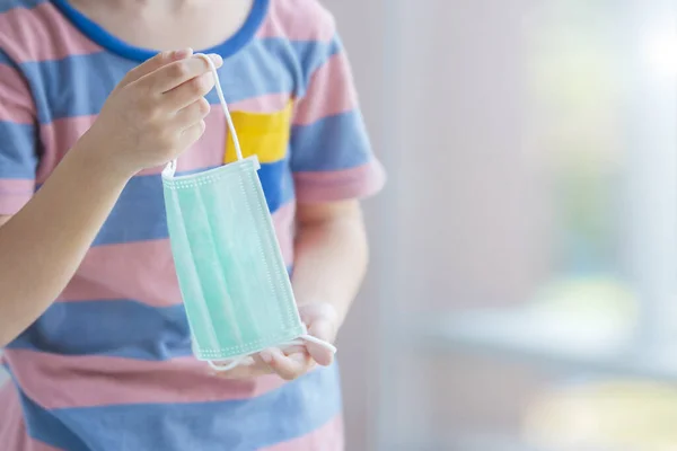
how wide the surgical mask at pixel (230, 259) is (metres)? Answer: 0.080 metres
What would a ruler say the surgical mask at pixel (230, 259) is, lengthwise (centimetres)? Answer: 23.0 centimetres
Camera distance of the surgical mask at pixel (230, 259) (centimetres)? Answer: 102.0 centimetres
